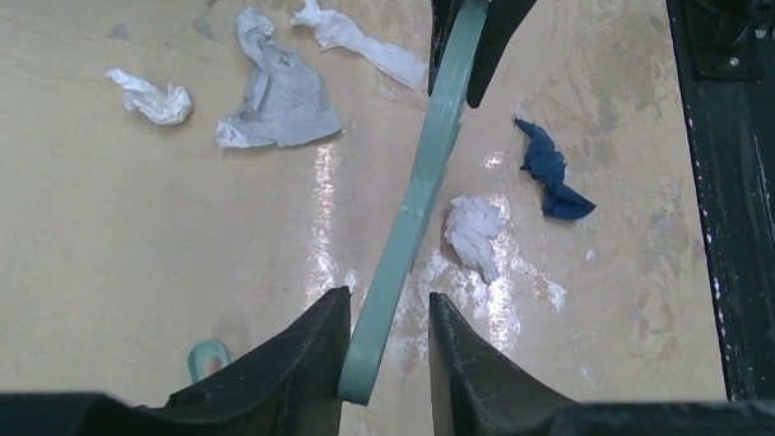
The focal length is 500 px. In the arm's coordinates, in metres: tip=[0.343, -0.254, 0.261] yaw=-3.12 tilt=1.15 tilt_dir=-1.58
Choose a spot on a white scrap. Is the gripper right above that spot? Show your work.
White scrap: at (335, 28)
Spot straight below the gripper: (388, 305)
Error right in the image ≈ -0.048 m
Error up in the image ≈ 0.282 m
Image right, in the arm's axes = (cos(yaw), sin(yaw)) = (cos(-3.12), sin(-3.12)) = (-1.000, -0.022)
Image up, in the arm's axes = (-sin(yaw), cos(yaw)) = (0.022, -1.000)
Move = error right · image right + error up · image up = -0.048 · (-1.000, -0.022) + 0.282 · (0.022, -1.000) = (0.054, -0.281) m
Target = tip + move = (0.343, -0.254) + (0.054, -0.281) = (0.397, -0.535) m
Distance to move = √(0.054² + (-0.281)²) = 0.286 m
Lined up (within 0.02 m)? 0.286 ≥ 0.02, so no
